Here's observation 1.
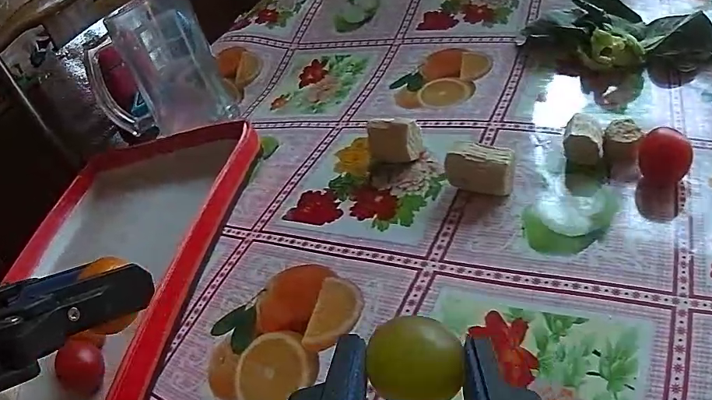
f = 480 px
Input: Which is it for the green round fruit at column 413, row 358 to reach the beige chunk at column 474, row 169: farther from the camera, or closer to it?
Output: farther
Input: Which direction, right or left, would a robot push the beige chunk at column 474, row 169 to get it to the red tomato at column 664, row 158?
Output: right
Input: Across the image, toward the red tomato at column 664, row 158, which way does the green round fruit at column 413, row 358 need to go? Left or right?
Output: right
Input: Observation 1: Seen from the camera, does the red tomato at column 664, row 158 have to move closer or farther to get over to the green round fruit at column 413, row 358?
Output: closer
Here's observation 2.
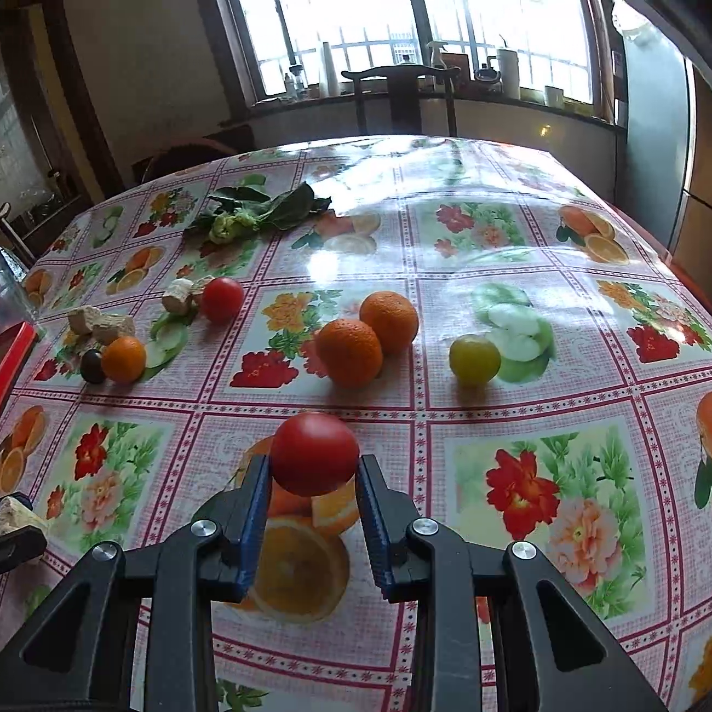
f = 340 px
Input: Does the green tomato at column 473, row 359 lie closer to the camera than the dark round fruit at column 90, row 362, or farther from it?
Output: closer
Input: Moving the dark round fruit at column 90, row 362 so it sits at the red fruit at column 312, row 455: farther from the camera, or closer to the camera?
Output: closer
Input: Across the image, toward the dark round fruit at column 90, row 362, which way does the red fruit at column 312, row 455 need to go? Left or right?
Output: left
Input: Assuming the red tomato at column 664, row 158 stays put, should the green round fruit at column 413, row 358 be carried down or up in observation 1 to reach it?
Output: up
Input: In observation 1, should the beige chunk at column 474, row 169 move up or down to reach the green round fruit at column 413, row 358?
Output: down
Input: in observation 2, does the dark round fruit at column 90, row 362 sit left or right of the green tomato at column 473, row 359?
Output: left
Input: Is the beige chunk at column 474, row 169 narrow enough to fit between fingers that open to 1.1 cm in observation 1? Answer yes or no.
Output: no
